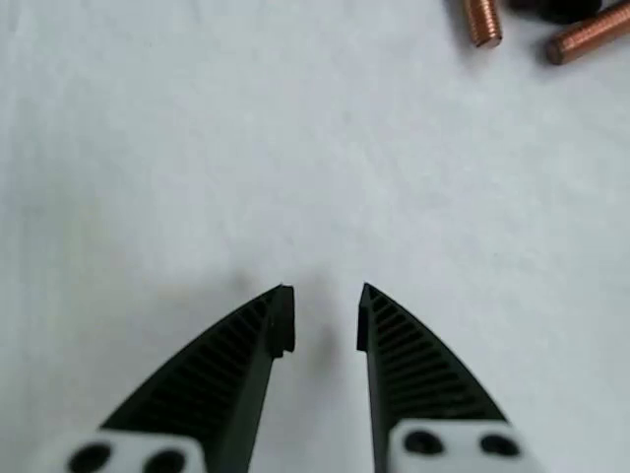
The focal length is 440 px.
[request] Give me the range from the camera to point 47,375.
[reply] Its depth is about 15.4 centimeters.
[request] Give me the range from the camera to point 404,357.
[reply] Its depth is about 9.9 centimeters.
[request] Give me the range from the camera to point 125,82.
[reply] Its depth is about 16.3 centimeters.
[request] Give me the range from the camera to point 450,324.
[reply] Its depth is about 13.8 centimeters.
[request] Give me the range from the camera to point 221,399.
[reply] Its depth is about 8.7 centimeters.
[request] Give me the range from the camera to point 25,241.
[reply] Its depth is about 16.1 centimeters.
